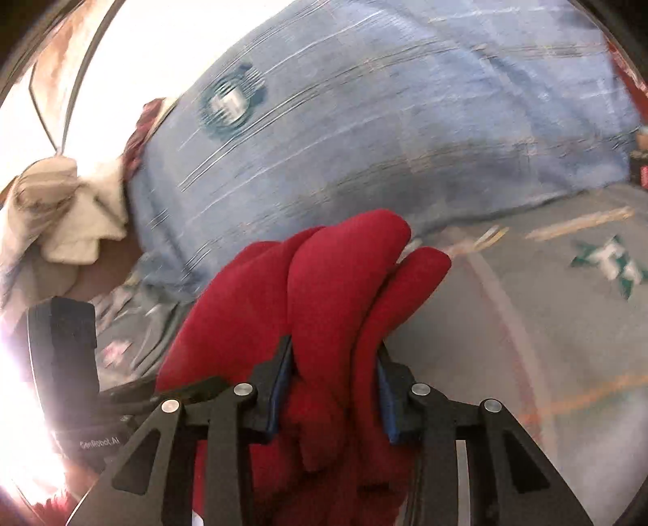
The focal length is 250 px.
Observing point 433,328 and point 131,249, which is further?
point 131,249

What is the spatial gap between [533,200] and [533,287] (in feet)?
0.531

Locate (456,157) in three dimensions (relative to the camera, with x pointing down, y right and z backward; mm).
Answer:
(-151, 161, -258)

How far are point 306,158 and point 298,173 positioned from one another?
27 millimetres

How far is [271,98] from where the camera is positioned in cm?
30.8

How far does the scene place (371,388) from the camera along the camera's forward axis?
0.096m

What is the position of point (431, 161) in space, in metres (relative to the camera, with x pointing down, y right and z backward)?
(-0.148, 0.131, -0.275)

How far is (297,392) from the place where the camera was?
0.330 ft

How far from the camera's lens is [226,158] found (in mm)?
385

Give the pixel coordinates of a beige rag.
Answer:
[61,211]

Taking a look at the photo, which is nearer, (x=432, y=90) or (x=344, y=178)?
(x=432, y=90)

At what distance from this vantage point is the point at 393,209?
0.335 meters

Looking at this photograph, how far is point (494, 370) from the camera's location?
5.71 inches

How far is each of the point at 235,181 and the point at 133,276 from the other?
1.581 feet

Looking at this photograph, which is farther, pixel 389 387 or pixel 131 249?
pixel 131 249

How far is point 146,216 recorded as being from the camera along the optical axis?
0.521m

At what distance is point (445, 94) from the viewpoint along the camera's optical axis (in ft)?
0.732

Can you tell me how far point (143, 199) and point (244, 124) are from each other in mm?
390
